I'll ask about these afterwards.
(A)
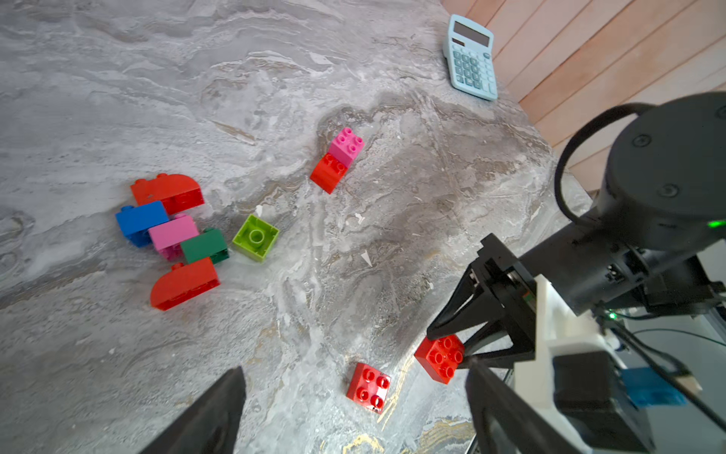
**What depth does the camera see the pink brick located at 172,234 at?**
20.9 centimetres

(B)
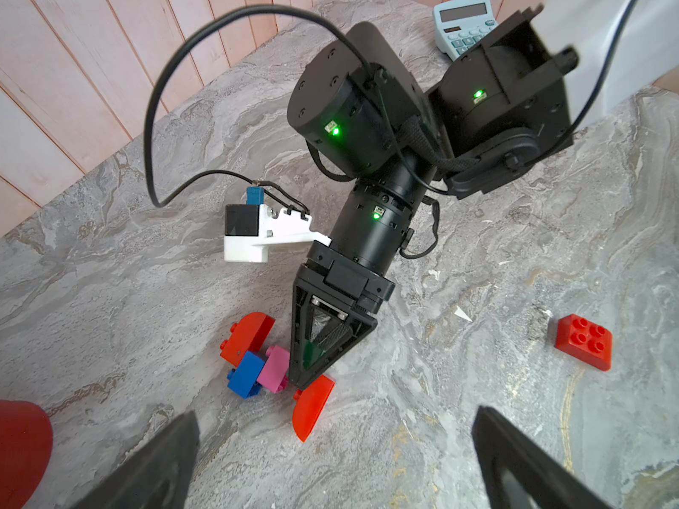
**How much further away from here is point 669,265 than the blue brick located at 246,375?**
9.9 centimetres

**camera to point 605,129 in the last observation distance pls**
44.5 centimetres

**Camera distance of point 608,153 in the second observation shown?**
42.0 centimetres

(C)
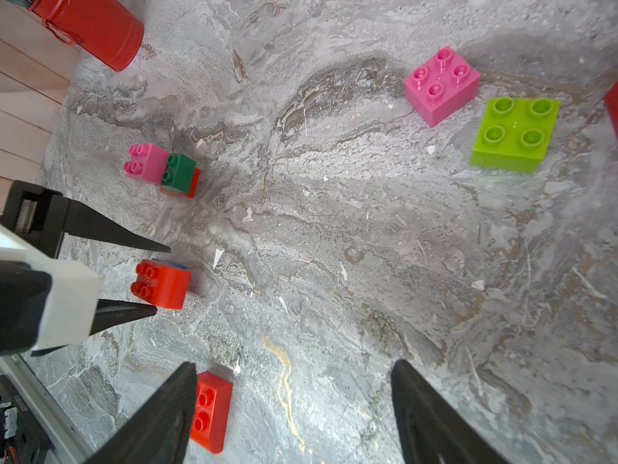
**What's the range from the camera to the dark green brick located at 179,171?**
24.7 centimetres

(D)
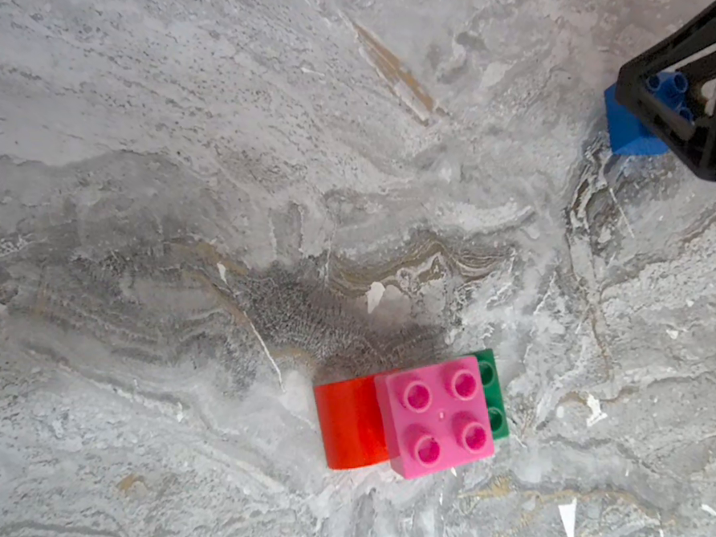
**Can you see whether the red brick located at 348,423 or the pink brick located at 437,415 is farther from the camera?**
The red brick

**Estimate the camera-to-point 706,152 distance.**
19.1 centimetres

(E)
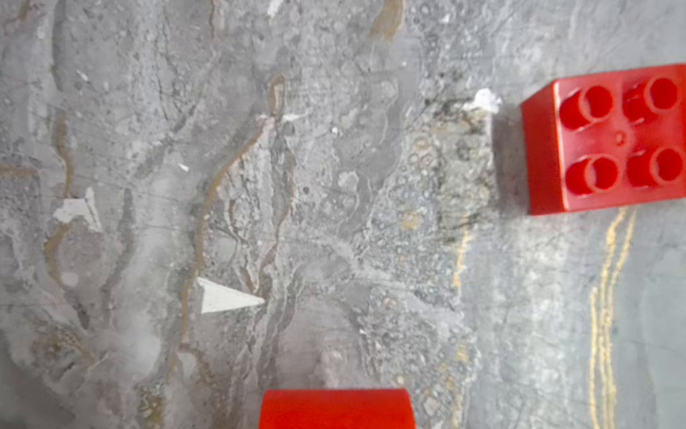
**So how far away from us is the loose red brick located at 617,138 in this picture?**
11.7 centimetres

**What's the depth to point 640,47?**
13.6 centimetres

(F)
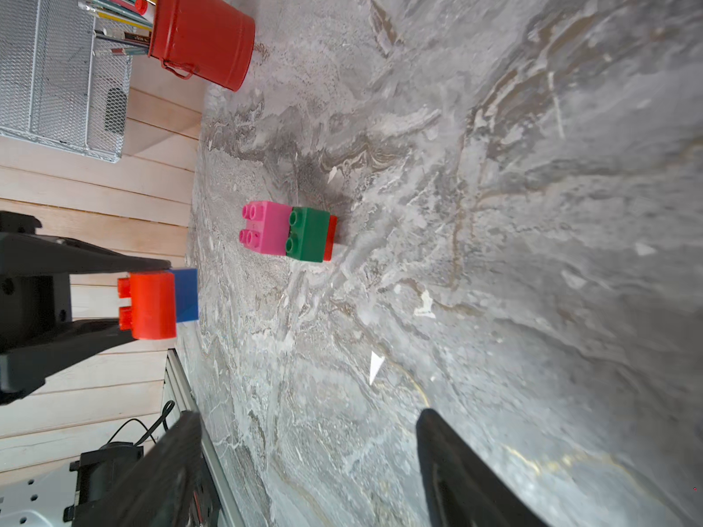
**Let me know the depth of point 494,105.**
14.2 centimetres

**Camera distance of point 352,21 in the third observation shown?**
23.6 centimetres

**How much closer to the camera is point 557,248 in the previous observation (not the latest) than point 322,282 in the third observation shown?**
6.8 centimetres

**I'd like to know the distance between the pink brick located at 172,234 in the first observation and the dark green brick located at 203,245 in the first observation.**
2.5 centimetres

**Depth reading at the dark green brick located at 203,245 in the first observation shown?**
21.5 centimetres

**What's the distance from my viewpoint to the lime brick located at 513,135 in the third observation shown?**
14.9 centimetres

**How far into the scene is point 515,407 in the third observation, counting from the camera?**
14.2 centimetres

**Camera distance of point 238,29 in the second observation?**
47.9 centimetres

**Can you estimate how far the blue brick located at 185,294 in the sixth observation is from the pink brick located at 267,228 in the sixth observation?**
6.2 centimetres

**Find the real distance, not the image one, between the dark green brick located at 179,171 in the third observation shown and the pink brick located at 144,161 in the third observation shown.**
3.1 centimetres

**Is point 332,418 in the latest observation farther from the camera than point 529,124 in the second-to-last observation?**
Yes

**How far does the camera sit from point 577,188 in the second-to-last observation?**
11.5 centimetres

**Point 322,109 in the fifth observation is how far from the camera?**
13.3 centimetres

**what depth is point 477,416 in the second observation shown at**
9.3 centimetres

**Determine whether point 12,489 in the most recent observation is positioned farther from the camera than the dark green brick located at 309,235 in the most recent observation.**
Yes

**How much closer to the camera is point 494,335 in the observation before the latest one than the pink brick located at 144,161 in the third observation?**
10.6 centimetres

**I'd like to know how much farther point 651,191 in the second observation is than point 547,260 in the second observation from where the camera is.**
5.5 centimetres

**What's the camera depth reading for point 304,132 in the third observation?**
23.5 centimetres

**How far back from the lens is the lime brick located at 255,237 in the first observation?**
25.1 centimetres

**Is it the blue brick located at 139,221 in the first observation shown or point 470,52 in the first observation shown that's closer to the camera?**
The blue brick located at 139,221 in the first observation shown

